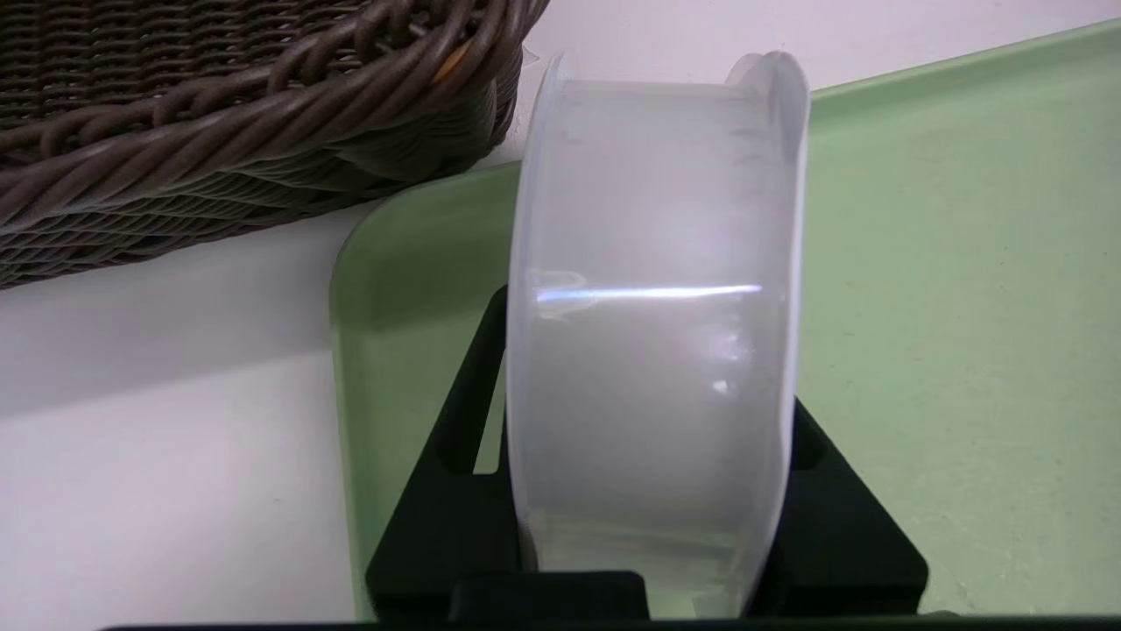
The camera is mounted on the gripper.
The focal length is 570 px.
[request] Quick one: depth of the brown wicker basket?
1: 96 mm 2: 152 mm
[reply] 1
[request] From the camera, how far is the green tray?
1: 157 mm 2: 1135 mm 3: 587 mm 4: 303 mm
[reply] 1
